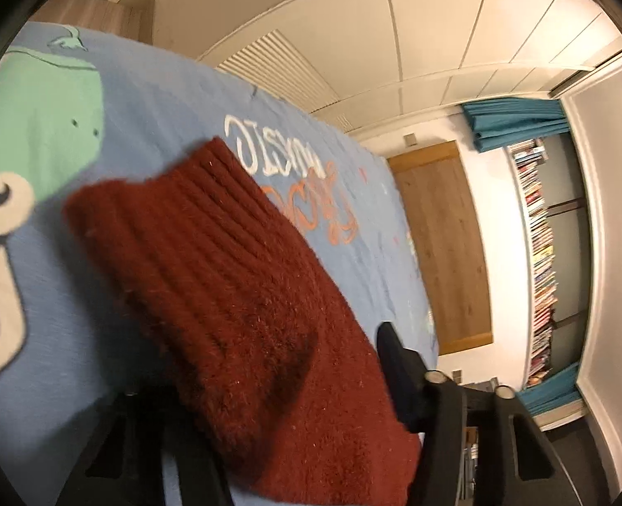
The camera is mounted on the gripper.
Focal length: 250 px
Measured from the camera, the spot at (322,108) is 102.7 cm away.
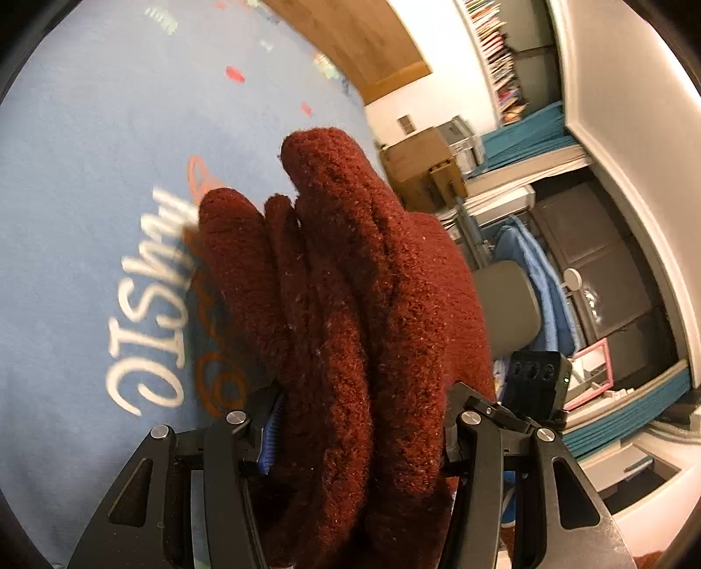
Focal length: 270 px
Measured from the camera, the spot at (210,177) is 19.4 cm away.
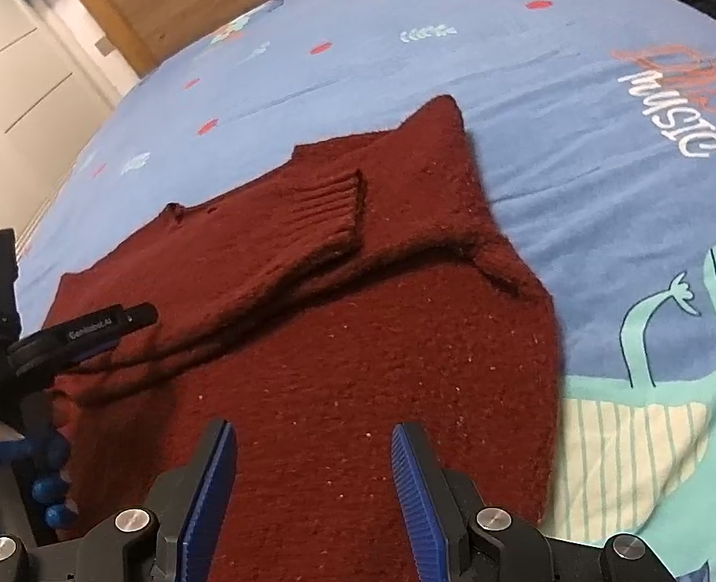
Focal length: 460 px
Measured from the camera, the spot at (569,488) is 18.8 cm away.
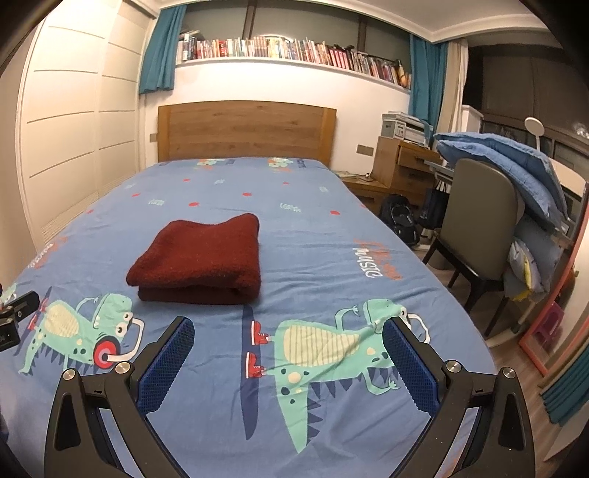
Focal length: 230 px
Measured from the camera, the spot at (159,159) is 180.3 cm away.
